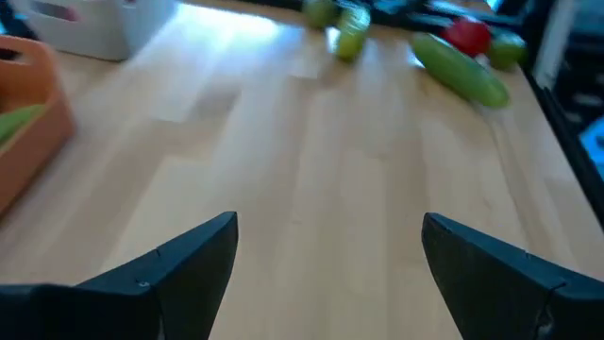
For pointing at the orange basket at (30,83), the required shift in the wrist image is up.
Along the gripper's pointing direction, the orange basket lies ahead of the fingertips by nine inches.
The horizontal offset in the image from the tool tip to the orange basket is twelve inches to the left.
